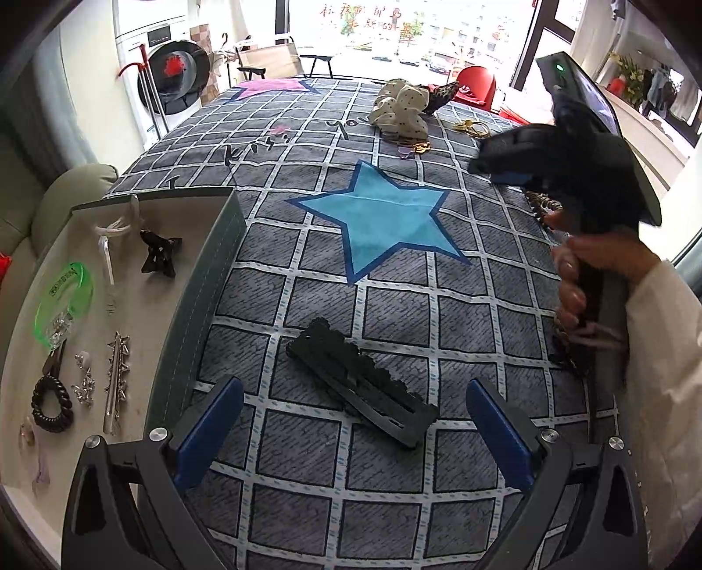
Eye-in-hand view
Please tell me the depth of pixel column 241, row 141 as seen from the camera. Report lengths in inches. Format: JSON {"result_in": 9.6}
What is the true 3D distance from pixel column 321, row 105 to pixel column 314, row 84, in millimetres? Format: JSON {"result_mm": 139}
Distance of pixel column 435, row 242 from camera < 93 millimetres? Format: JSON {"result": false}
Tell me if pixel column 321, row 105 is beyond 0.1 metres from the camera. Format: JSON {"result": true}
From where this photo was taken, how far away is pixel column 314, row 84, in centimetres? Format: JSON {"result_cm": 37.6}
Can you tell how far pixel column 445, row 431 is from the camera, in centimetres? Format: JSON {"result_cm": 12.2}
